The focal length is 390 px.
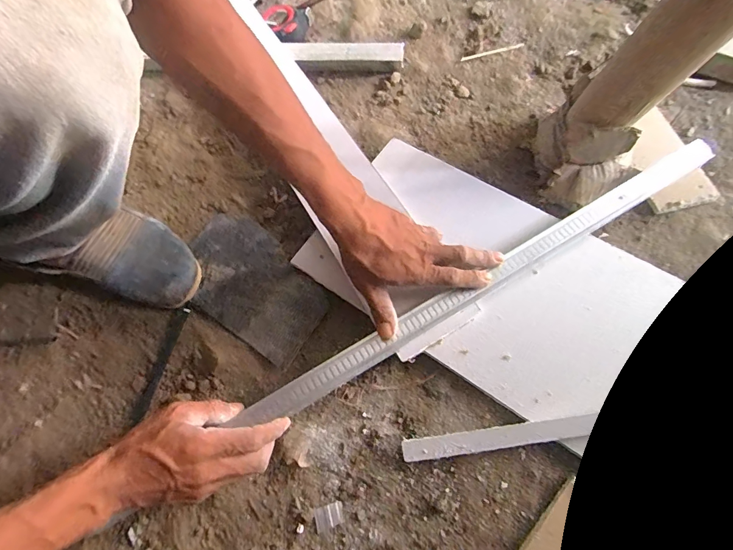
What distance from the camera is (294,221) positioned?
508 mm

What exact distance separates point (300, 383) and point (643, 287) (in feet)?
1.250

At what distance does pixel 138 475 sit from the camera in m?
0.314

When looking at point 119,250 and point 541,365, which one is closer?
point 541,365

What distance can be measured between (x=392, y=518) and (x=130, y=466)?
23.5 centimetres

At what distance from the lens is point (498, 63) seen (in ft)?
2.017

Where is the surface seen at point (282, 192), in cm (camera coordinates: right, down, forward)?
(-11.4, -11.2, 53.2)

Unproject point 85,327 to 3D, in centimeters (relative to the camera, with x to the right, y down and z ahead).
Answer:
(-33.8, 6.4, 47.3)

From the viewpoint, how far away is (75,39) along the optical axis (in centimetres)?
16.2

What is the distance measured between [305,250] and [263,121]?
18.7 centimetres

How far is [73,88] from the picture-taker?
16.9cm

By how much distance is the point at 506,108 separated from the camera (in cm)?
57.2

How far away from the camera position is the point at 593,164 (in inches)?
18.49

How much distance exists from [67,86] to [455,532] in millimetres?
428

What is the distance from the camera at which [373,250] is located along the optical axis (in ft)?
1.166

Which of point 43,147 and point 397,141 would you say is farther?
point 397,141

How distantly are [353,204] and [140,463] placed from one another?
0.897 feet

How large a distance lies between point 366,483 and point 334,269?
22.7 centimetres

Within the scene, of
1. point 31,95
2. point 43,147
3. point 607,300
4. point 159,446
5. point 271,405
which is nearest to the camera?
point 31,95

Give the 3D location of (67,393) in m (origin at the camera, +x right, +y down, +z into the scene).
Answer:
(-0.337, 0.134, 0.442)

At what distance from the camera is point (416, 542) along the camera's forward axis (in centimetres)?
36.3

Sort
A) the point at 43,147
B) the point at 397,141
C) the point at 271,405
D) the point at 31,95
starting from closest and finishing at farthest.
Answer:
the point at 31,95, the point at 43,147, the point at 271,405, the point at 397,141

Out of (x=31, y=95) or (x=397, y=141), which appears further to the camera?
(x=397, y=141)
